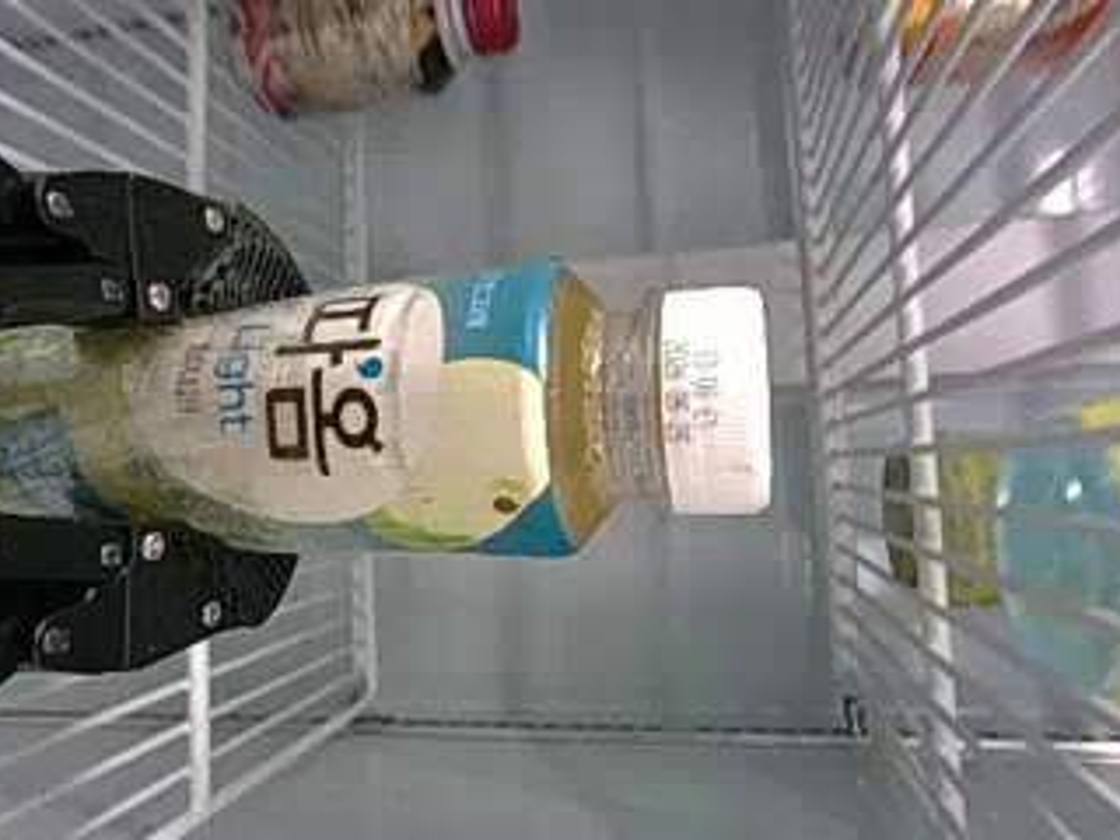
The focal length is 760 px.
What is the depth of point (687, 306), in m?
0.13
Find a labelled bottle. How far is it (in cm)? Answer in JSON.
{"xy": [330, 54], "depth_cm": 34.1}
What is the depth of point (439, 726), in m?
0.43
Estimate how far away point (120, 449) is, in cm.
13.8
